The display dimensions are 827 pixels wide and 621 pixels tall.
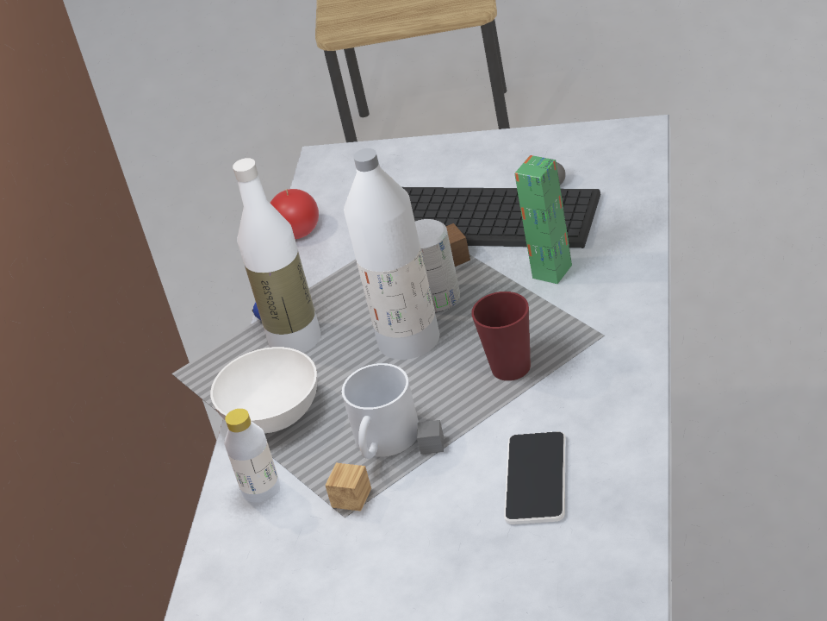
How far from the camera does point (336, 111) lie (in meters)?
4.619

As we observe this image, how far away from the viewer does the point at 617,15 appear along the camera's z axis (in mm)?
4749

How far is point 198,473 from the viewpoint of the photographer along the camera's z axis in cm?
314.8

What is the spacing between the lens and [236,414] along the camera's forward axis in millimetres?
2085

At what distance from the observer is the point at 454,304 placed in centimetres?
237.1

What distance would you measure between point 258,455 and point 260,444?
15mm

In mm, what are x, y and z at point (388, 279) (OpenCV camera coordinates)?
(-32, -40, 2217)

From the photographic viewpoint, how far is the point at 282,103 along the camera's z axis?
470.6 centimetres

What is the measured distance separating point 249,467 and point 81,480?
1.976ft

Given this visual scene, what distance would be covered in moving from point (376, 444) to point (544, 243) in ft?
1.306

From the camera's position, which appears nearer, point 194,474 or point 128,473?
point 128,473

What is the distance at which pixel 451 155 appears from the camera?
8.778 ft

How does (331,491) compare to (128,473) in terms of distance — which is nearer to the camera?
(331,491)

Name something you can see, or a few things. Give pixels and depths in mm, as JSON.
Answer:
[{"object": "bowl", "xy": [267, 386], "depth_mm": 2296}, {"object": "bottle", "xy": [274, 266], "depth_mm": 2258}]

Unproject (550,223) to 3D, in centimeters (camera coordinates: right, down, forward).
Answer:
(18.8, -11.9, 231.2)

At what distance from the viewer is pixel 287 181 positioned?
14.412ft

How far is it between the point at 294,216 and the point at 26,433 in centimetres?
50.7
